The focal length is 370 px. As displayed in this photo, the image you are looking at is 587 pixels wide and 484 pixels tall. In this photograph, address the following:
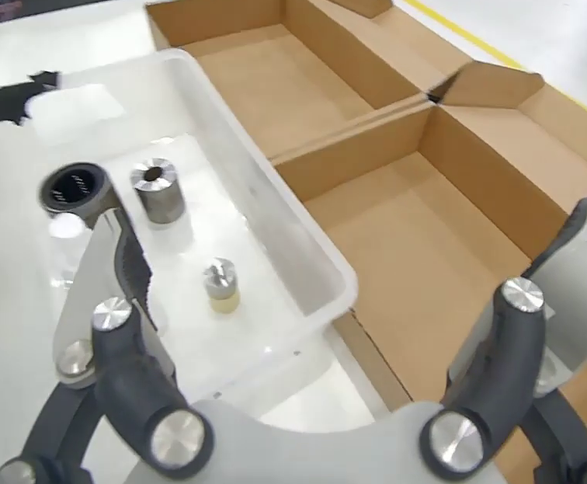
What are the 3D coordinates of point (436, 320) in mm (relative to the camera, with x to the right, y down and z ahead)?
(121, 69, 323)

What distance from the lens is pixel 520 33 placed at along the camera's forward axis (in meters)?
1.939

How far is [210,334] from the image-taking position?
31.6 cm

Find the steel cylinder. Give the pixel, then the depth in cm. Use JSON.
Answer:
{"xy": [158, 189], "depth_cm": 32.7}

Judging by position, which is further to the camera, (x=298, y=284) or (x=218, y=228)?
(x=218, y=228)

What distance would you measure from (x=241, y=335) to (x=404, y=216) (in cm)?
19.4

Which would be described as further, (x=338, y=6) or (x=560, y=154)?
(x=338, y=6)

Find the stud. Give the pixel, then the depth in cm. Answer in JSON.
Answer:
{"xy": [220, 285], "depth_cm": 29.1}

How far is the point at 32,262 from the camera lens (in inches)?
13.42

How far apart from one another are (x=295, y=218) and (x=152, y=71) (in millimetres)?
220

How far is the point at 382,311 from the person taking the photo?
1.073 ft

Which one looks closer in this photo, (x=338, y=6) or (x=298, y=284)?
(x=298, y=284)

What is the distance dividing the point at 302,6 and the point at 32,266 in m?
0.466

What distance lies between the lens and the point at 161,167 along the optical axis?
335mm

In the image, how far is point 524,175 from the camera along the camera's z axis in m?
0.326

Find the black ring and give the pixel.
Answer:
(70, 186)

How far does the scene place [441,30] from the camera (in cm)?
184.4

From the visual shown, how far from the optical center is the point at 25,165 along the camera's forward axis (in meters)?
0.362

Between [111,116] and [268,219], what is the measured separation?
7.66 inches

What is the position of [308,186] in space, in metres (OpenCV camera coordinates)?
(0.011, -0.055, 0.369)
